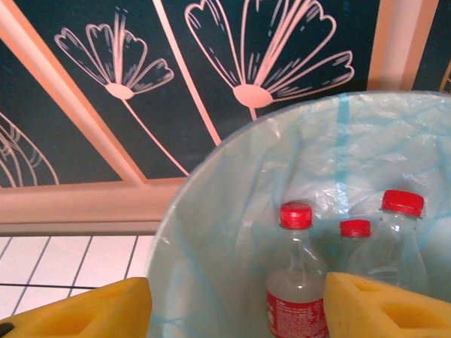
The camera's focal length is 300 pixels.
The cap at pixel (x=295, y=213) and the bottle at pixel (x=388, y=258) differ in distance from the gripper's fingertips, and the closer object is the cap.
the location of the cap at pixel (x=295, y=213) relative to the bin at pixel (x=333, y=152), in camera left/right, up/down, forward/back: 25mm to the left, 53mm down and 27mm forward
